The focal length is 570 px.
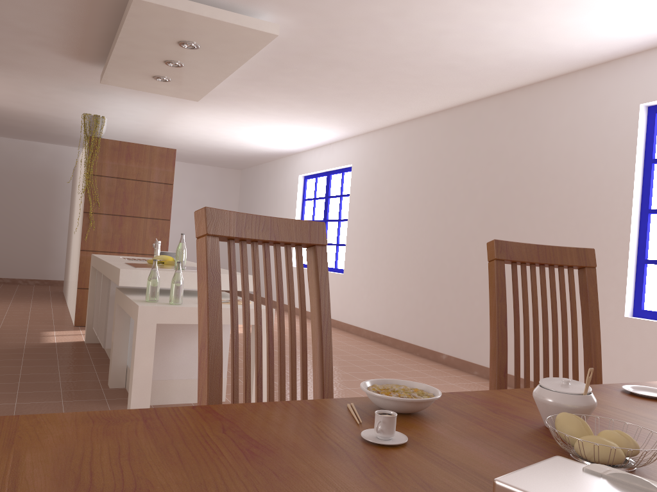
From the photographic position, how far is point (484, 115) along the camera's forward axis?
204 inches

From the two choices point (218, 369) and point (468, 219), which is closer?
point (218, 369)

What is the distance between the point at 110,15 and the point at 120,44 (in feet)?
0.73

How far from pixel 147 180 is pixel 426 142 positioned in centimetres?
305

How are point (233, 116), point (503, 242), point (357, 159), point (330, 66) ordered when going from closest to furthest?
point (503, 242), point (330, 66), point (233, 116), point (357, 159)

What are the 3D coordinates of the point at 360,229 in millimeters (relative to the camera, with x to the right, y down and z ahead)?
(394, -211, 7064)

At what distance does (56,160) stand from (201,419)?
1050 cm

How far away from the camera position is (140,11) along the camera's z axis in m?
3.46

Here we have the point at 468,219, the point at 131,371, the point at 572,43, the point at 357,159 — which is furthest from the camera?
the point at 357,159

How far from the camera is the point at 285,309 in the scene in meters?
8.98

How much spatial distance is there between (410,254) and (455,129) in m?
1.38

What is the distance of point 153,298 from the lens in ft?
10.0

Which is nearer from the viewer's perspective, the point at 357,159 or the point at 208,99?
the point at 208,99

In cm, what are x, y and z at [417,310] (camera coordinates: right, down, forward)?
(92, 67, 588)

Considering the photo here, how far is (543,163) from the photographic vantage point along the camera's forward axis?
4.53m

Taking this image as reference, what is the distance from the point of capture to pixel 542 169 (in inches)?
178

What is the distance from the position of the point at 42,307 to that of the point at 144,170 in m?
2.45

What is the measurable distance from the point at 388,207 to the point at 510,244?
197 inches

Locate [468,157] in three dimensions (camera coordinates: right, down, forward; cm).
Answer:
(132, -83, 534)

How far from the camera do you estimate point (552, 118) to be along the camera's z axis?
14.7ft

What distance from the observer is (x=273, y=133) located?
7.57 metres

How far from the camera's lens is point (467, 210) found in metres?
5.30

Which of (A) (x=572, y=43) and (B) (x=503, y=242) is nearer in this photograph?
(B) (x=503, y=242)
